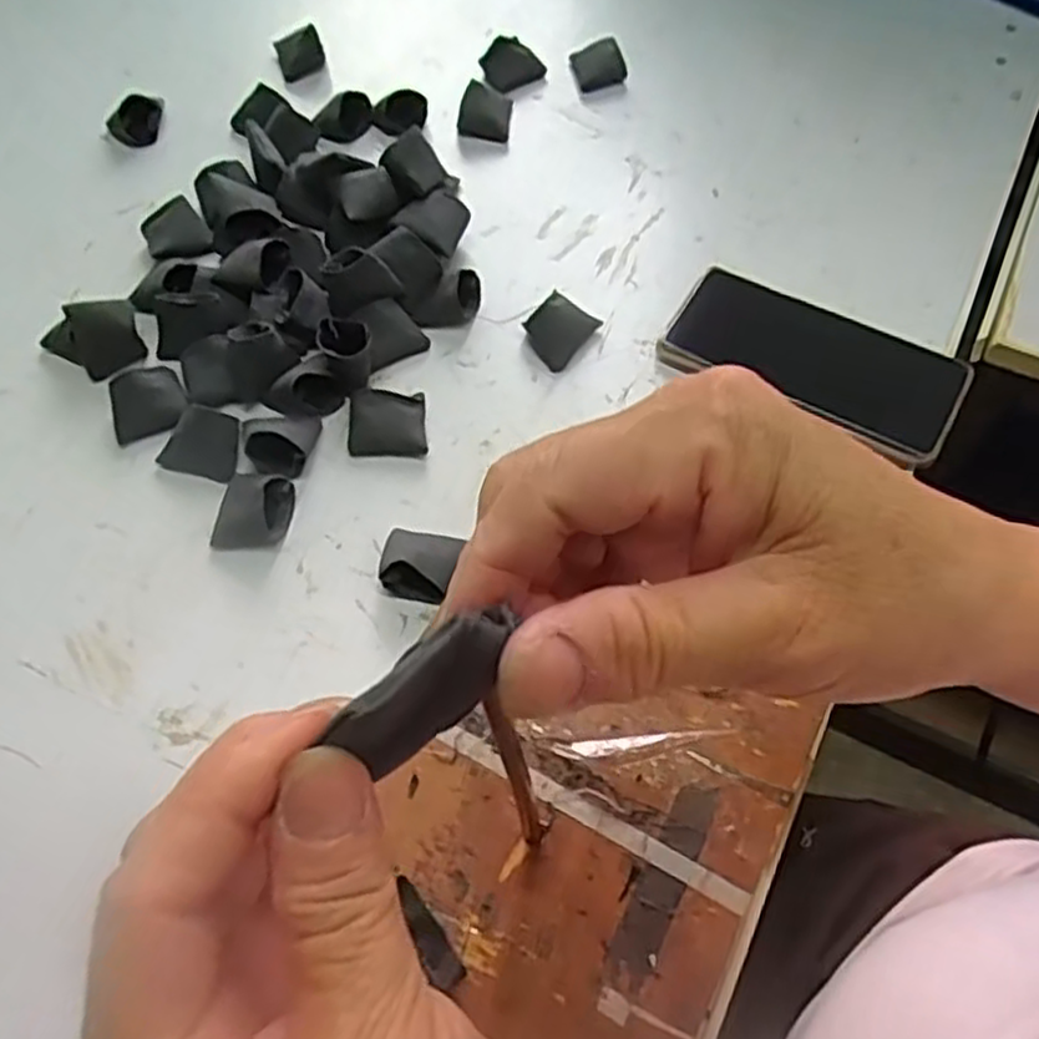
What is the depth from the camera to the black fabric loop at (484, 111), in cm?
58.6
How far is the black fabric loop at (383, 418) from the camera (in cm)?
46.7
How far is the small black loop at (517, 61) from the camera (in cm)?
61.0
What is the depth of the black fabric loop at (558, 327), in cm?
49.4
